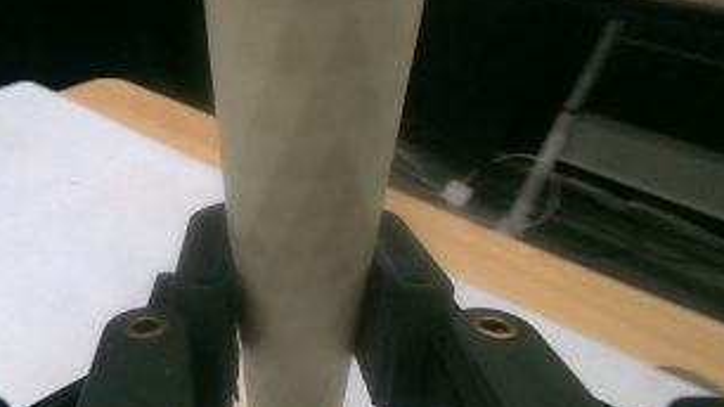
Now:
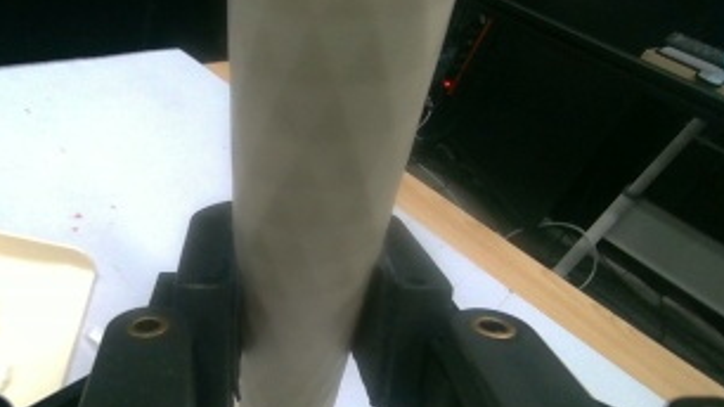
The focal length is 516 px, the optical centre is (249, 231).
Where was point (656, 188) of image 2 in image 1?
[596, 97]
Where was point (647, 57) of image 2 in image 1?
out of view
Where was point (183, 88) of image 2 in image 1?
[29, 126]
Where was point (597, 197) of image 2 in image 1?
[541, 120]
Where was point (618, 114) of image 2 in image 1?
[541, 33]
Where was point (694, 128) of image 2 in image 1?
[616, 30]
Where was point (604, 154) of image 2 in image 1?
[537, 76]
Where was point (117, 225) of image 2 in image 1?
out of view
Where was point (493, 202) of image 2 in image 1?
[443, 149]
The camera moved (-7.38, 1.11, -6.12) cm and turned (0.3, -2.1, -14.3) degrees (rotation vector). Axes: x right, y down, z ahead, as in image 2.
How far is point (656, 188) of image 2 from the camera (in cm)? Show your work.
In image 1: (596, 97)
Lens distortion: small
Without the rotation = (596, 97) rotated by (-0.3, 2.1, 14.3) degrees = (647, 191)
Parallax in x = 647 - 656 = -9 px, too small to triangulate
Estimated depth ≈ 130.0 cm
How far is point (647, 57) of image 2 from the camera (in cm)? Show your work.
In image 1: out of view, so can't triangulate
Estimated depth ≈ 92.5 cm
